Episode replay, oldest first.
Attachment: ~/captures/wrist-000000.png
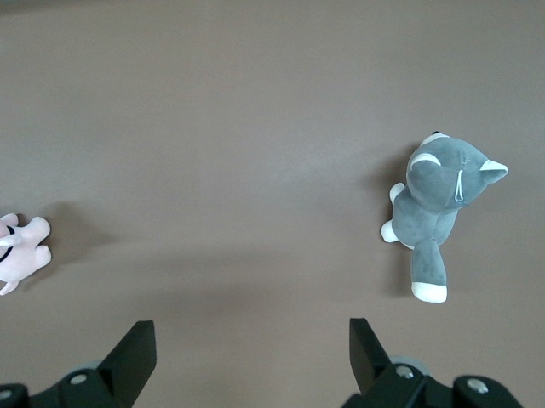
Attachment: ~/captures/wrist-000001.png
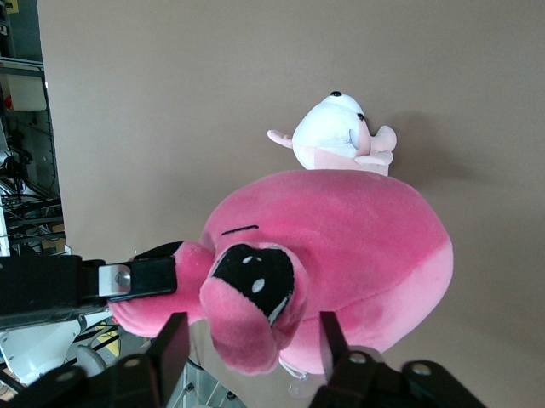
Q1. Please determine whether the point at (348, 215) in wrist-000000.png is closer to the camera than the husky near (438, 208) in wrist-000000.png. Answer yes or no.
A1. No

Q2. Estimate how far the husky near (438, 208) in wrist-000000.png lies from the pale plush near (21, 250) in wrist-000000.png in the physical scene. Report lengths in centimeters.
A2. Roughly 69.8 cm in a straight line.

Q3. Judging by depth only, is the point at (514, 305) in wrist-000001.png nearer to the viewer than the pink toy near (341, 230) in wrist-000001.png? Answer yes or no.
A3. No

